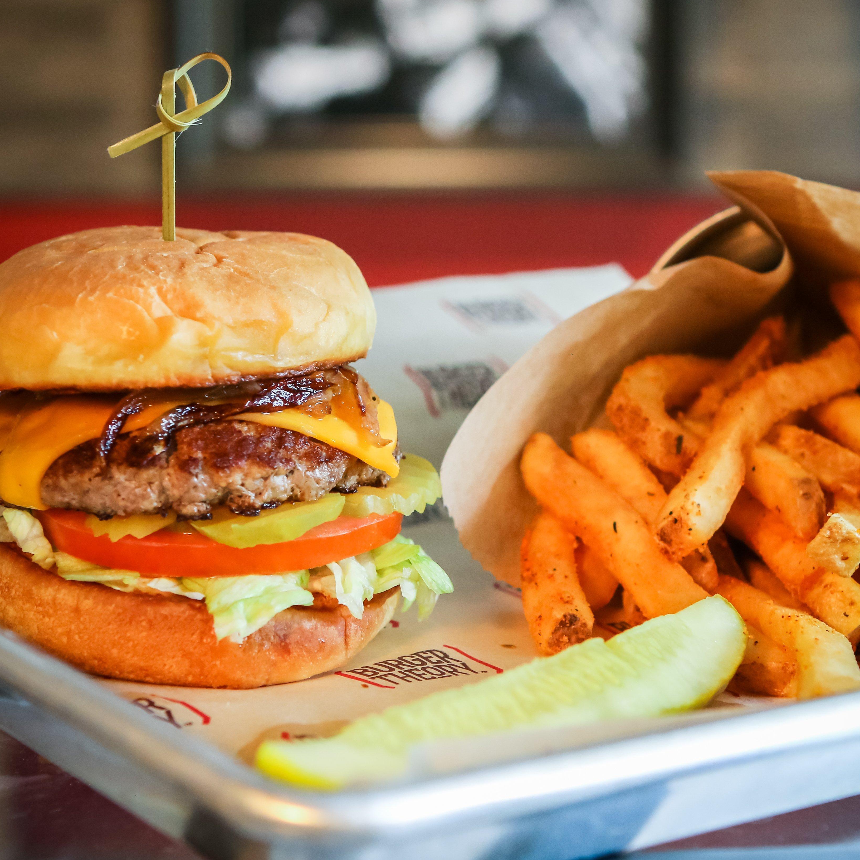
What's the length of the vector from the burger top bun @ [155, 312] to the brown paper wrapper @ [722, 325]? around 16.9 cm
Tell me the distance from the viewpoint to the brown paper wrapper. around 43.6 cm
